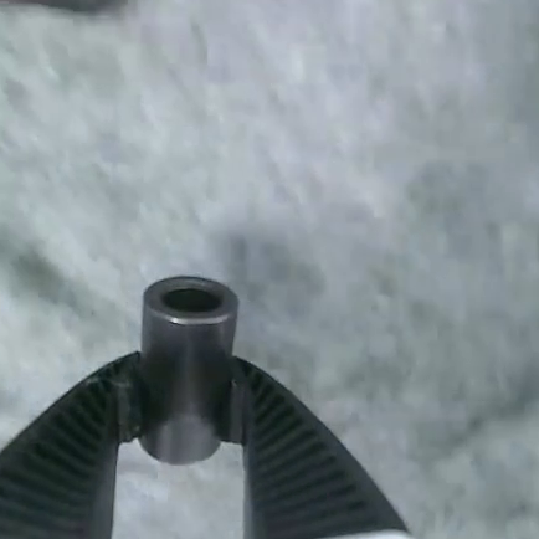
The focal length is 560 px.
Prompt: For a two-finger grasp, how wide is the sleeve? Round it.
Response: 0.02 meters.

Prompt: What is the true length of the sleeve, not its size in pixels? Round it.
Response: 0.04 meters.

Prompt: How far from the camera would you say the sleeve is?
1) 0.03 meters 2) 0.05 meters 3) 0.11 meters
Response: 3) 0.11 meters

